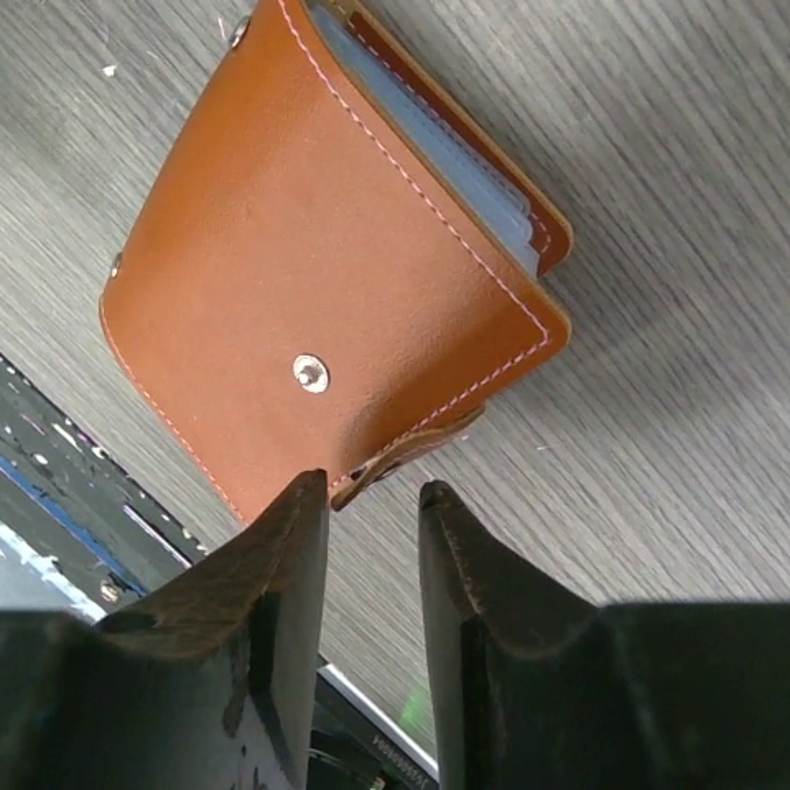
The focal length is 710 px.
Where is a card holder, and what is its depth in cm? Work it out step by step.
Location: (328, 308)
Opposite edges: (180, 135), (463, 430)
Apparent size = √((463 − 180)² + (430 − 135)²) = 409 px
True size ≈ 8.0 cm
Depth = focal length × true size ÷ apparent size = 710 × 8.0 ÷ 409 = 13.9 cm
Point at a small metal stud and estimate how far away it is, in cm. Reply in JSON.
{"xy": [308, 369], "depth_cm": 14.6}
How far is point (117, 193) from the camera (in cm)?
17.6
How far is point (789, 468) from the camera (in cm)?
14.5
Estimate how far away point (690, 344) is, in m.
0.138
